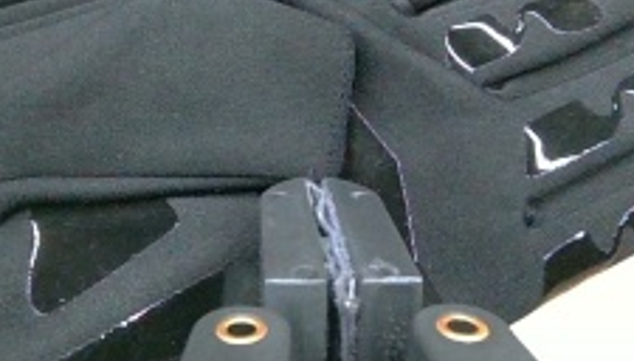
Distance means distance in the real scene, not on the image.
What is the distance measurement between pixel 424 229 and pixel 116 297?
6.6 cm

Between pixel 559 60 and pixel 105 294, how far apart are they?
118 mm

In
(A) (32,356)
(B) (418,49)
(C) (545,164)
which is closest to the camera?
(A) (32,356)

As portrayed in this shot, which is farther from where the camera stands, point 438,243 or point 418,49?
point 418,49

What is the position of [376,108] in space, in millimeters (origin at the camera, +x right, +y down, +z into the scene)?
(14, -17, 148)

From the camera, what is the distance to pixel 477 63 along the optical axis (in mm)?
149

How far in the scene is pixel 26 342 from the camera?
117mm

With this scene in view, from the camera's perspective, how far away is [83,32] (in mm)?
157

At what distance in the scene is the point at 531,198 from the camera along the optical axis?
0.436ft

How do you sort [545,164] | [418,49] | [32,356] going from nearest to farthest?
[32,356] → [545,164] → [418,49]

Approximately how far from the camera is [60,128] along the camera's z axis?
14.7 centimetres

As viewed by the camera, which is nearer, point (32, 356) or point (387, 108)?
point (32, 356)

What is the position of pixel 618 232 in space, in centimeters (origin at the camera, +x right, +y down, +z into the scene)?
(6.2, 1.1, 13.2)

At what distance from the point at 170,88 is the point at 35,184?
0.131ft

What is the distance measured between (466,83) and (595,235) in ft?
0.144

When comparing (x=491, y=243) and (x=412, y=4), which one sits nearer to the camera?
(x=491, y=243)

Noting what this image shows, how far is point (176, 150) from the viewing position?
0.472ft

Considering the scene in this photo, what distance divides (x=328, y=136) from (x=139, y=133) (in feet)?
0.150

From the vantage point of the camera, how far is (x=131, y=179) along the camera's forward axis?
14.3 centimetres

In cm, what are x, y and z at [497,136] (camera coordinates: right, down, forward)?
(3.9, -1.0, 13.9)

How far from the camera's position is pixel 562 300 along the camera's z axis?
0.129m

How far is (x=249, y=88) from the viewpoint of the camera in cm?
14.6
